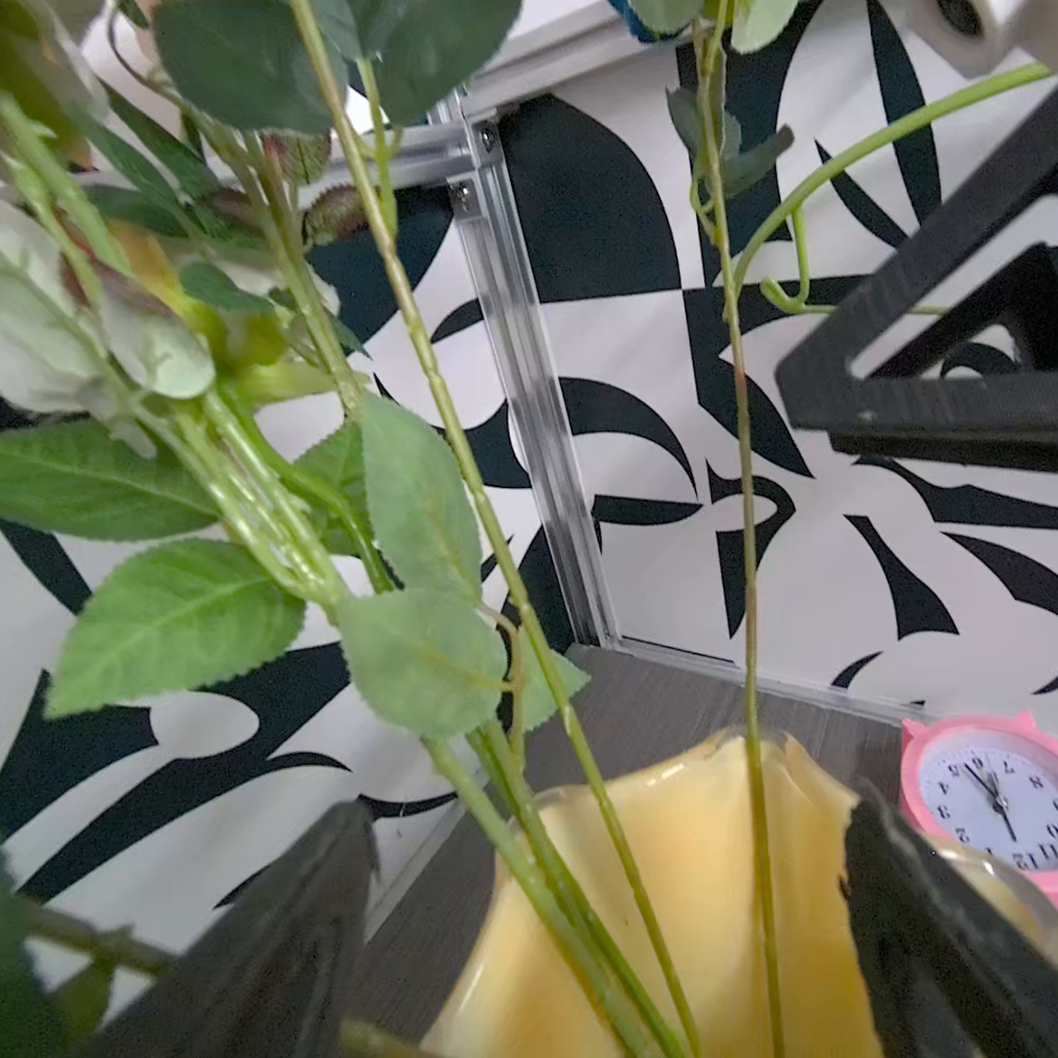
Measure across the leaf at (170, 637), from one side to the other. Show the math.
Real size ≈ 2.9 cm
Edges: (152, 549), (181, 689)
Size in pixels = √((181 - 152)² + (689 - 549)²) = 143 px
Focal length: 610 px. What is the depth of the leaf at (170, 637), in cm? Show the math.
Depth = focal length × real size / size in pixels = 610 × 2.9 / 143 = 12.4 cm
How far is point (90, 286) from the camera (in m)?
0.12
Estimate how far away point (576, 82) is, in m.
0.42
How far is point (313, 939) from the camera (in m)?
0.08
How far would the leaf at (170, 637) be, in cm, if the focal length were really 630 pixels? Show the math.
Depth = focal length × real size / size in pixels = 630 × 2.9 / 143 = 12.8 cm
